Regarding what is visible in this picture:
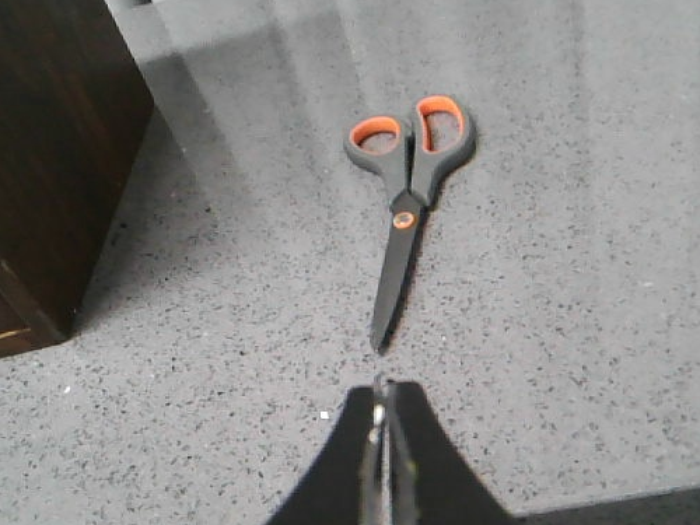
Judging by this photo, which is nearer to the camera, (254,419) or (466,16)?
(254,419)

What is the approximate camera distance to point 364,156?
39.6 centimetres

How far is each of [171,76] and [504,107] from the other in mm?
302

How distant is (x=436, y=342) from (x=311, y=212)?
0.417 ft

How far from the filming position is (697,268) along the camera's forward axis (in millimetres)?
283

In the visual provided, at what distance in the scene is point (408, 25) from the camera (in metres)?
0.535

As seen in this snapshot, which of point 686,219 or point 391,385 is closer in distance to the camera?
point 391,385

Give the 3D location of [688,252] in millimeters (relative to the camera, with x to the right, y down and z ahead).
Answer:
(146, -4, 291)

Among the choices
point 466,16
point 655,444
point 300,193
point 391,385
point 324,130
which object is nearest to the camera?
point 391,385

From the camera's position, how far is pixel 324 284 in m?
0.339

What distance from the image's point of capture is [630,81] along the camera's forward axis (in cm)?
39.7

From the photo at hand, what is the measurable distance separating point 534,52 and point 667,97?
106mm

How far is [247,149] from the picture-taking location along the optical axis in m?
0.457

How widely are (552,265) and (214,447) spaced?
6.50 inches

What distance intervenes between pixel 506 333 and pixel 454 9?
1.121 ft

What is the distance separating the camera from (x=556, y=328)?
28.0 centimetres

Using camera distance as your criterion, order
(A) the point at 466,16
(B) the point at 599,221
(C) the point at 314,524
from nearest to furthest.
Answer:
1. (C) the point at 314,524
2. (B) the point at 599,221
3. (A) the point at 466,16

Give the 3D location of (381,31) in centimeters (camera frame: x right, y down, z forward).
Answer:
(2.5, -18.4, 54.2)

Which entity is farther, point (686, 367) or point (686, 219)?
point (686, 219)

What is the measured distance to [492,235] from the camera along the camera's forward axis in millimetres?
332

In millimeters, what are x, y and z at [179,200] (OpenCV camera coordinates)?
(-105, -38, 429)

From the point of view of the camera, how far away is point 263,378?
0.999 ft

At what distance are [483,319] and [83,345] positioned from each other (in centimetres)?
20.0
